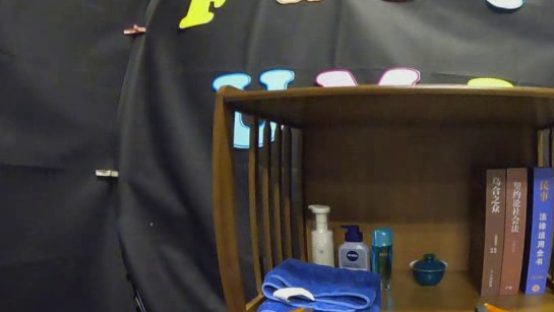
The picture puts pixel x=386, y=82 at a depth of 104.9cm.
The distance from the camera to the folded blue towel near x=321, y=296 comes out to 44.8cm.
With the small bowl near x=428, y=269 set to zero depth, pixel x=424, y=200 sits at 11.2cm.
Depth comparison of pixel x=149, y=162 and pixel x=292, y=294: the farther is pixel x=149, y=162.
The extra depth of pixel x=322, y=43 over pixel x=454, y=264 is 53.7cm.
Pixel x=254, y=150 is at a depth of 55.4cm.
